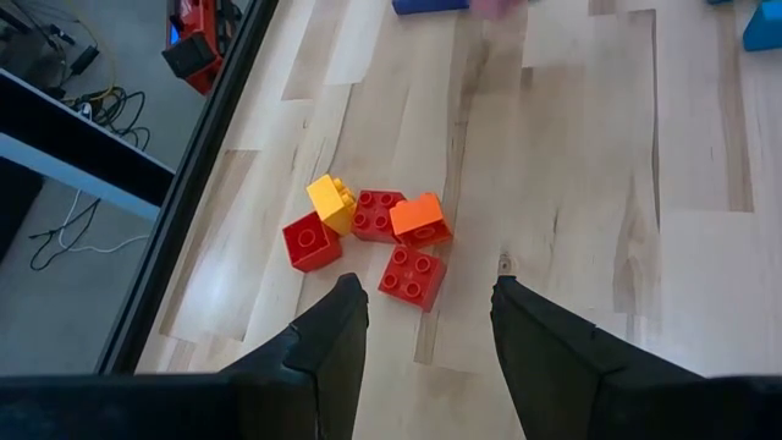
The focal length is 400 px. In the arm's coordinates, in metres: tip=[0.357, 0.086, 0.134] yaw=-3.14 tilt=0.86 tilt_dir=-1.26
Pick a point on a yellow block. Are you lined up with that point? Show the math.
Yellow block: pixel (332, 197)
Spot straight below the gripper: (495, 358)
Error right in the picture ~ -0.094 m
Error up in the picture ~ 0.106 m
Picture right, in the arm's axes = (cos(yaw), sin(yaw)) = (cos(-3.14), sin(-3.14)) = (-1.000, -0.002)
Picture up, in the arm's axes = (-sin(yaw), cos(yaw)) = (0.002, -1.000)
Move = error right * picture right + error up * picture up = -0.094 * (-1.000, -0.002) + 0.106 * (0.002, -1.000) = (0.094, -0.106) m
Target = tip + move = (0.357, 0.086) + (0.094, -0.106) = (0.451, -0.020) m
Length of the move = sqrt(0.094**2 + (-0.106)**2) = 0.142 m
Lined up (within 0.02 m)? 0.142 >= 0.02, so no
